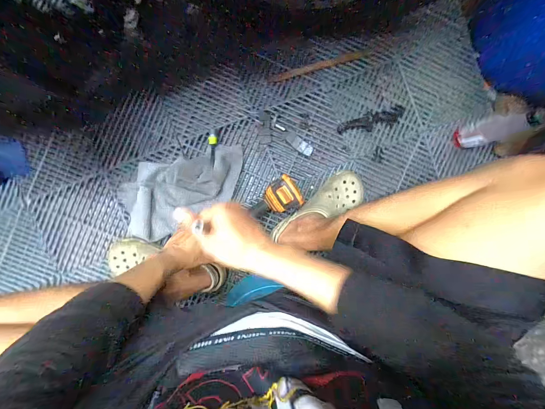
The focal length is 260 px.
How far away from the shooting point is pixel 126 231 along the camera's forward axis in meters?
0.618

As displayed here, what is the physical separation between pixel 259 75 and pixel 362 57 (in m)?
0.259

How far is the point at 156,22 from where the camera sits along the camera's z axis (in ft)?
1.845

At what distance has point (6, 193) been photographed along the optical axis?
592 millimetres

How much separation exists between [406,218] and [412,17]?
0.547 m

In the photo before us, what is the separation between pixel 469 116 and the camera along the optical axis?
25.54 inches

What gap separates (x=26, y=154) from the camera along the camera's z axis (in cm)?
58.4

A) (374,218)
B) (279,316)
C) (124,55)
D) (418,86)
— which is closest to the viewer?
(279,316)

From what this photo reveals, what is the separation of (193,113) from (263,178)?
0.755 feet

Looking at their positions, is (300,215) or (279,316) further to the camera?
(300,215)

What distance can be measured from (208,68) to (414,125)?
0.531 meters

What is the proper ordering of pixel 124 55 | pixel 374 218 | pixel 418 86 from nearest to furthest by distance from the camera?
pixel 374 218
pixel 124 55
pixel 418 86

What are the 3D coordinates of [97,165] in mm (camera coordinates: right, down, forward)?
(-417, -92, 611)

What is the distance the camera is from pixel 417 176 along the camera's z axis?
66.1 cm

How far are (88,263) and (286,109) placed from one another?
619 millimetres

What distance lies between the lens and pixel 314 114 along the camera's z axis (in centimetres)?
64.0

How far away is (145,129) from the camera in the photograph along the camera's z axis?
0.615m

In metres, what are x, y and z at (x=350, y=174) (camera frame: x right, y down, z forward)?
(0.183, -0.071, 0.603)

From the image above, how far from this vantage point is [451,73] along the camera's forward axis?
0.650 meters

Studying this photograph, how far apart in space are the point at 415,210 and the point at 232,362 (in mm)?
310

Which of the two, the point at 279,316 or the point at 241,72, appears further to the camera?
the point at 241,72

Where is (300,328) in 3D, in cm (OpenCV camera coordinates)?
(3.4, 14.9, 31.0)
